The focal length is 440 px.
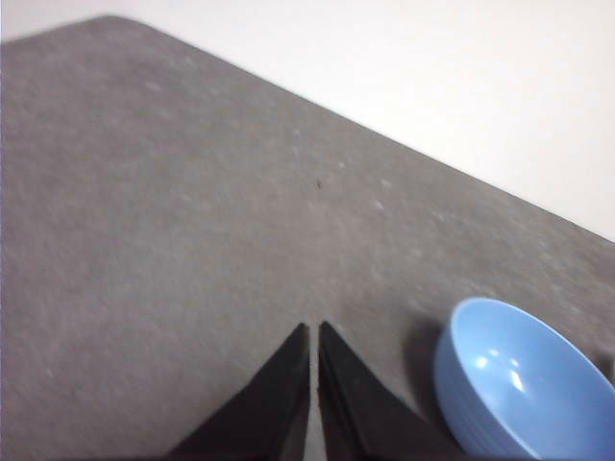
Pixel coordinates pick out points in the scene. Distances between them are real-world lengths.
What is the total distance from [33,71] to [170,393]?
34.2 centimetres

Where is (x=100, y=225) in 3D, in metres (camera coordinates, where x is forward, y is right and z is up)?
(0.287, -0.140, 0.004)

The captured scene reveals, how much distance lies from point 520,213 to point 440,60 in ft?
0.904

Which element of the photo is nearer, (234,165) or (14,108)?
(14,108)

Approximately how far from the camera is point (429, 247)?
1.555 feet

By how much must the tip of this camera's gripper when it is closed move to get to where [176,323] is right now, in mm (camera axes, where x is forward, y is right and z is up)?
(129, -81, -24)

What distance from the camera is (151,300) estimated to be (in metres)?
0.258

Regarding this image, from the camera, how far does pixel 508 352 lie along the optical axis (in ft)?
1.066

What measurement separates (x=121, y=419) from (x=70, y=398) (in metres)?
0.024

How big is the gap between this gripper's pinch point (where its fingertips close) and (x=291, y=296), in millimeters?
193

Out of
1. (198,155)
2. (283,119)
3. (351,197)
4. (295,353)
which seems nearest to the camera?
(295,353)

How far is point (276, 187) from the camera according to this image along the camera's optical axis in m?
0.427

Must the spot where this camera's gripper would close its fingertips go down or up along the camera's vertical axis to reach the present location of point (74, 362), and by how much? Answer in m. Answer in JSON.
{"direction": "down", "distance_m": 0.033}

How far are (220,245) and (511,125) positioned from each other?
57.4 centimetres

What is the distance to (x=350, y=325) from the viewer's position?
0.318 m

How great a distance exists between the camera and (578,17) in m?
0.615

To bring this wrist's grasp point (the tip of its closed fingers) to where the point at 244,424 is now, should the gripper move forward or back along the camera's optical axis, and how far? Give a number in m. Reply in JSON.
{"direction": "back", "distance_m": 0.048}

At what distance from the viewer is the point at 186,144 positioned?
0.418m

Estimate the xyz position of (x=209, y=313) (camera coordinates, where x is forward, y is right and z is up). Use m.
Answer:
(0.269, -0.064, -0.051)

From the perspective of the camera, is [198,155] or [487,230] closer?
[198,155]

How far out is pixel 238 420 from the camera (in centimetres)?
7.6

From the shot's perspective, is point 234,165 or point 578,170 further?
point 578,170

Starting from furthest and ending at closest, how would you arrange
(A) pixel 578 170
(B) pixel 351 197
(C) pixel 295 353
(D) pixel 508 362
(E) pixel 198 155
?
1. (A) pixel 578 170
2. (B) pixel 351 197
3. (E) pixel 198 155
4. (D) pixel 508 362
5. (C) pixel 295 353

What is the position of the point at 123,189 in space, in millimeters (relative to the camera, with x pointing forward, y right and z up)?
(324, -141, 31)

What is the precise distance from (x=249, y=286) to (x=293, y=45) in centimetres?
47.2

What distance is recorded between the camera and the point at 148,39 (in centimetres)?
59.2

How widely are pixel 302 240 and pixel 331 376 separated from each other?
28.4cm
